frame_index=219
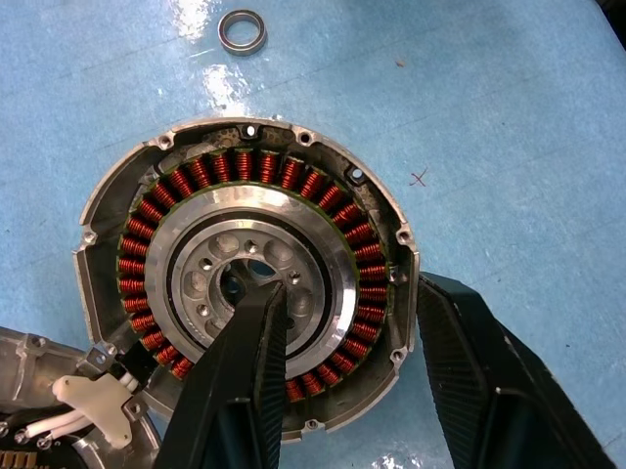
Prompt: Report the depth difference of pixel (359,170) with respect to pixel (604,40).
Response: Approx. -6 cm.

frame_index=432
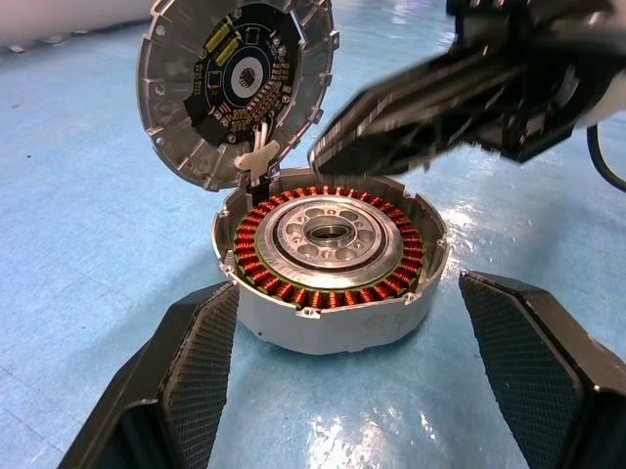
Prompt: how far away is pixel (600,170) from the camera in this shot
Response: Approx. 24 cm.

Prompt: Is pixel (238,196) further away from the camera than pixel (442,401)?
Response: Yep.

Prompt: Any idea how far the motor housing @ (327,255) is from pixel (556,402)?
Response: Approx. 9 cm.

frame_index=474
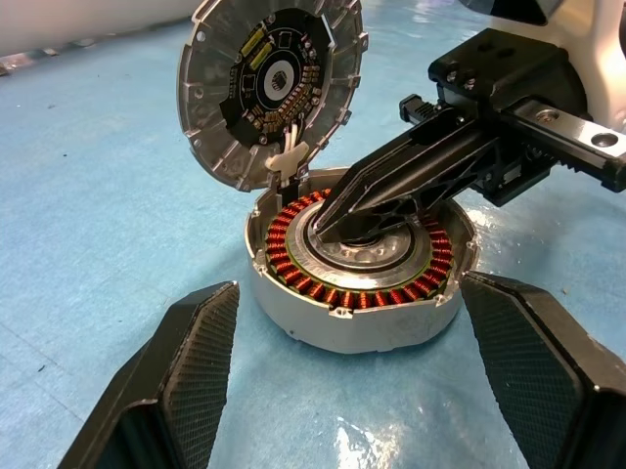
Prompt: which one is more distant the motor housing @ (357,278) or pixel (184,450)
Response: The motor housing @ (357,278).

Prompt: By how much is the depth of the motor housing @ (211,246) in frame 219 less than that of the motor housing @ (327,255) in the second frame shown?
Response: 4 cm.

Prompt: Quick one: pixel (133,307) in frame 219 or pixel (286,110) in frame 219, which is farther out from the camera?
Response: Pixel (286,110) in frame 219.

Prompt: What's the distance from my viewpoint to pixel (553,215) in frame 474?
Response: Approx. 21 cm.

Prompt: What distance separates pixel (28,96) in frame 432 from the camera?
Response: Approx. 30 cm.

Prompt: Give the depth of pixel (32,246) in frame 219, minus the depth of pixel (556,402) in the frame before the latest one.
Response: 7 cm.

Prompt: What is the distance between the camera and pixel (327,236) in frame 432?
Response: Approx. 16 cm.

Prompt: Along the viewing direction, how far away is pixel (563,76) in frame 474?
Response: Approx. 13 cm.

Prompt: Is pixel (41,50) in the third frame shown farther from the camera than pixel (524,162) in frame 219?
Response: Yep.

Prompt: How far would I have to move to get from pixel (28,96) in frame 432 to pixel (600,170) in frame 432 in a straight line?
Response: Approx. 41 cm.

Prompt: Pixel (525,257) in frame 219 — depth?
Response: Approx. 14 cm.

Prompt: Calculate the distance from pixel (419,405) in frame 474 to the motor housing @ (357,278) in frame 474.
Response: Approx. 5 cm.

